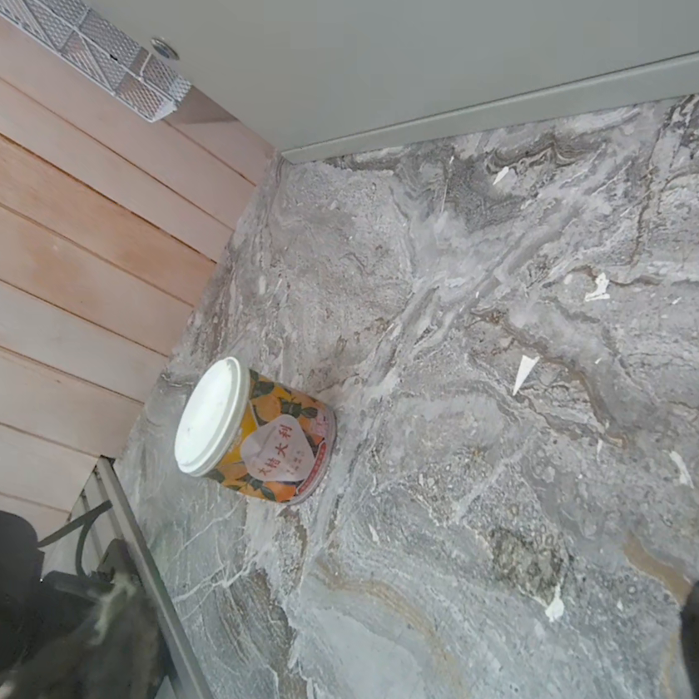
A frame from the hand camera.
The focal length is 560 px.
| the can distance from viewpoint (cm) | 31 |
| true length of the can (cm) | 9 |
